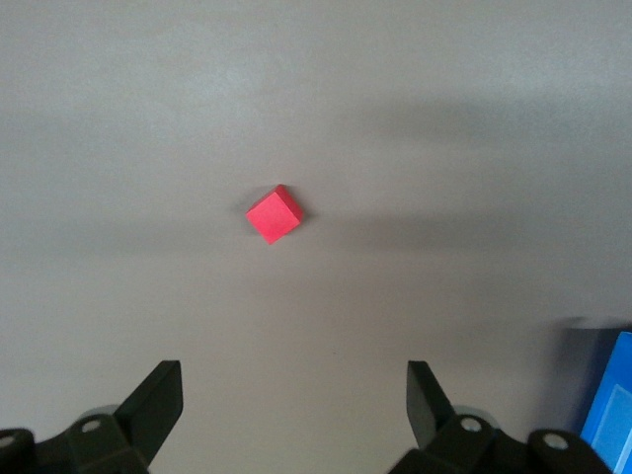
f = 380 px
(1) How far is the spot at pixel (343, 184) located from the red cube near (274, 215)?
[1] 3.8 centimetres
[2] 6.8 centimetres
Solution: 2
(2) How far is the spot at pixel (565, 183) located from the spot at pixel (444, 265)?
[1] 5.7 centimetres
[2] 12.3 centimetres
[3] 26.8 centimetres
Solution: 2
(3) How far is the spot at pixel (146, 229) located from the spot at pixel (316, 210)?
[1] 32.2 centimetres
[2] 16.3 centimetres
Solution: 2
